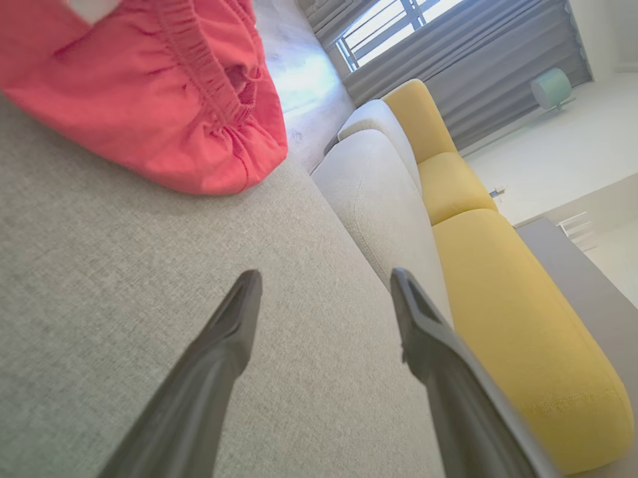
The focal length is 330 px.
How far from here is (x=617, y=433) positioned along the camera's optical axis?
2.261 ft

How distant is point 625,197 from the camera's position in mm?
1651

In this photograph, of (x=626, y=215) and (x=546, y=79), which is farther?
(x=546, y=79)

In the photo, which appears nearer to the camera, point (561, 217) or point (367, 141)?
point (367, 141)

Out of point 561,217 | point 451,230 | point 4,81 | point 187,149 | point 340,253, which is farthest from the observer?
point 561,217

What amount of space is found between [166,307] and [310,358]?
111 mm

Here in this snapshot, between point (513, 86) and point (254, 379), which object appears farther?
point (513, 86)

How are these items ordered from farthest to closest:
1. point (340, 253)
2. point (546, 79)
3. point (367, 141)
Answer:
point (546, 79), point (367, 141), point (340, 253)

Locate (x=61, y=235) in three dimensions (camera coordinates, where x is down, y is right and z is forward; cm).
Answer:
(-0.2, -10.8, 13.5)

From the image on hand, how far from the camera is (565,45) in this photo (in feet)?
9.821

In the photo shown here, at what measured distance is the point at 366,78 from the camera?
134.89 inches

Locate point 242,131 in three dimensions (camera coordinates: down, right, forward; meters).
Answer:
(-0.079, -0.056, 0.243)

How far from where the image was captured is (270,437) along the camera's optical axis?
17.4 cm

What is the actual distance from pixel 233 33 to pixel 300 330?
19.2cm

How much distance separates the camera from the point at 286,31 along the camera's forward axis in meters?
2.325

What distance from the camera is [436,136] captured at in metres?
2.665

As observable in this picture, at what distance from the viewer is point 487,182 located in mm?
2524

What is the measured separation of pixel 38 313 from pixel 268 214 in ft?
0.557

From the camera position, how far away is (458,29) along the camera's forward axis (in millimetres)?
3102

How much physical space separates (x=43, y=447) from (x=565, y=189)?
2.360 metres

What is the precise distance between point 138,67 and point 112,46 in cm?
1.2

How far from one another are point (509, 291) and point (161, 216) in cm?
111.8

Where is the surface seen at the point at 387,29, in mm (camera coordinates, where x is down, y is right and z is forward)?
(-2125, 696, 3323)
